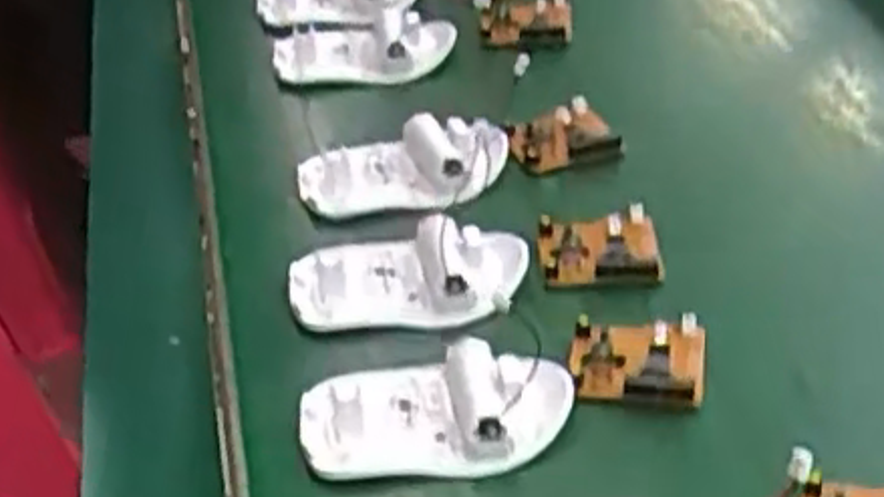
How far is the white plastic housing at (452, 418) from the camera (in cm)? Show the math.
Edges: (298, 407), (574, 404)
Real span: about 10.0 cm
Apparent span = sqrt((574 - 298)^2 + (407 - 404)^2) = 276 px
Focal length: about 1250 px
Depth = focal length * real span / apparent span = 1250 * 10.0 / 276 = 45.3 cm
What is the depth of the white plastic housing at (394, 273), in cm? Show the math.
Edges: (286, 276), (528, 270)
Real span: about 10.0 cm
Apparent span = sqrt((528 - 286)^2 + (276 - 270)^2) = 242 px
Depth = focal length * real span / apparent span = 1250 * 10.0 / 242 = 51.7 cm
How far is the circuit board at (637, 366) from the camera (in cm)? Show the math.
Edges: (567, 360), (705, 360)
Real span: about 5.2 cm
Apparent span = 705 - 567 = 138 px
Depth = focal length * real span / apparent span = 1250 * 5.2 / 138 = 47.1 cm
